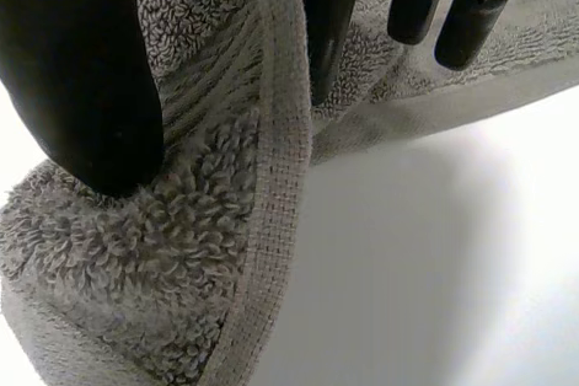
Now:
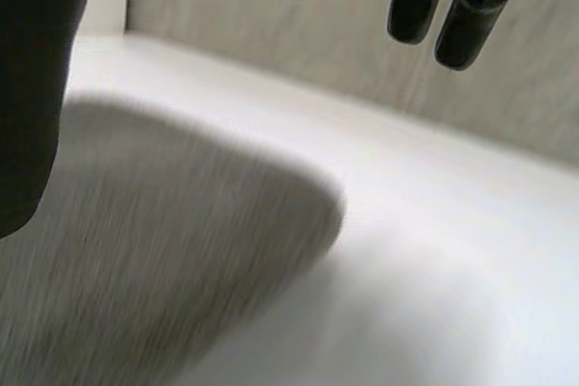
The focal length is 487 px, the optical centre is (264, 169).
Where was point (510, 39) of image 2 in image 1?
out of view
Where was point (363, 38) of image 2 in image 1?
out of view
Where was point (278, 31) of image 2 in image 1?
out of view
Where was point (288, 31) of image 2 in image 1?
out of view
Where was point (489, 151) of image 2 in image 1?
out of view
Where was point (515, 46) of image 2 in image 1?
out of view
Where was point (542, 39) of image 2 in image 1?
out of view
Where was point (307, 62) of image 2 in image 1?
out of view
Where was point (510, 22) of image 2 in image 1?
out of view
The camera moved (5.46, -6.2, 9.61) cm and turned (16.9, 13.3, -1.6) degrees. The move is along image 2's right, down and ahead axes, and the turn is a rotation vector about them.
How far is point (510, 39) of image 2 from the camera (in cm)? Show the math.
In image 1: out of view, so can't triangulate
Estimated depth ≈ 55.8 cm
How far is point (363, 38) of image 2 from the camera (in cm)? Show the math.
In image 1: out of view, so can't triangulate
Estimated depth ≈ 65.1 cm
